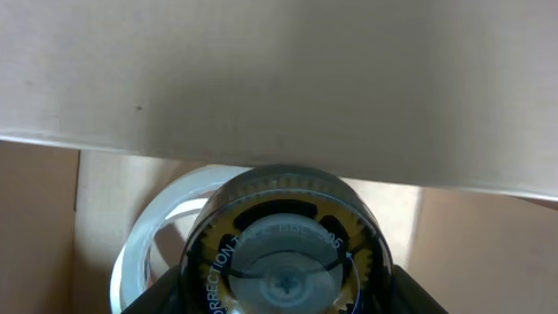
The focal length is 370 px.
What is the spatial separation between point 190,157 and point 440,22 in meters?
0.085

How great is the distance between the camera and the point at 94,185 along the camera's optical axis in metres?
0.186

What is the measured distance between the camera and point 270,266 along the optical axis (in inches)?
3.06

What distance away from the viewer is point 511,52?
11.6 centimetres

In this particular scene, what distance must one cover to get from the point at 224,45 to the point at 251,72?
0.034 ft

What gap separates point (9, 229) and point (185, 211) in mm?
65

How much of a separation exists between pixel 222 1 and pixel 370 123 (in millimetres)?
53

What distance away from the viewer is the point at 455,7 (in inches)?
4.50

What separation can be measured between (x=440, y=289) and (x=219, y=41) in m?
0.157

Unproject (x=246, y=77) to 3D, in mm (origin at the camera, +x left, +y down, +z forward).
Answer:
(9, -21, 100)

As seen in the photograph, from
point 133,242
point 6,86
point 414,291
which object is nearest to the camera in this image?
point 414,291

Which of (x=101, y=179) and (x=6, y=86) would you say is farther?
(x=101, y=179)

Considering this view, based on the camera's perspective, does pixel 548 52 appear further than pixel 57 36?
Yes

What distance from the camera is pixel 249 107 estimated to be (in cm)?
9.9

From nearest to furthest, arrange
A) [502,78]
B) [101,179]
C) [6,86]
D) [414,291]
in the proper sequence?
[414,291] < [6,86] < [502,78] < [101,179]

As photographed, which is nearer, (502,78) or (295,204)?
(295,204)

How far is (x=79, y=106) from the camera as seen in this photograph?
0.308 feet

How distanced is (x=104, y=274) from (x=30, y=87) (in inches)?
5.05

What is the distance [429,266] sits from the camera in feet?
0.632

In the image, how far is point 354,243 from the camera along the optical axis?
3.11 inches

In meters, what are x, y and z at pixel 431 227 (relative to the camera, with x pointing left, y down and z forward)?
(-0.080, 0.037, 0.195)

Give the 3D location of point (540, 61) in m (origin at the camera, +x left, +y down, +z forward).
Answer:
(-0.084, -0.031, 0.117)

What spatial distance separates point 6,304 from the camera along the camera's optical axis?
134 millimetres
